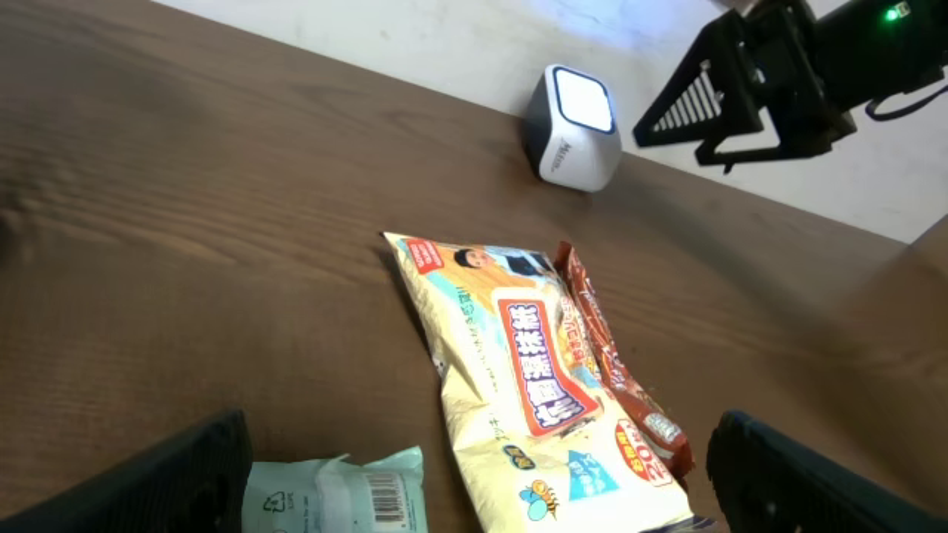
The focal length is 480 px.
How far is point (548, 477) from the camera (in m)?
0.221
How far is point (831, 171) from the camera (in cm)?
73.5
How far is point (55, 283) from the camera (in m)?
0.236
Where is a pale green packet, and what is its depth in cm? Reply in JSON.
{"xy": [323, 495], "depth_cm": 19.2}
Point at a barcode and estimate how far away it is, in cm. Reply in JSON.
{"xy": [387, 487], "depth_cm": 20.6}
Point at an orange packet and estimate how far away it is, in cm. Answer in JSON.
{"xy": [662, 434], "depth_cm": 27.6}
